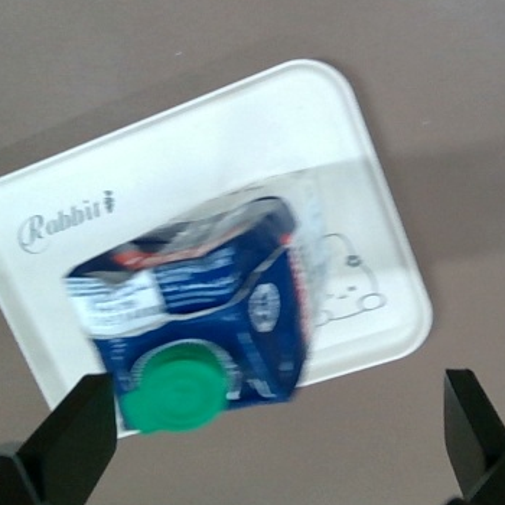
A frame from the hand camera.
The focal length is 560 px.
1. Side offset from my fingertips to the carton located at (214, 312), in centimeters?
left: 2.3
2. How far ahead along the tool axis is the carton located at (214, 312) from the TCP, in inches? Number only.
1.0
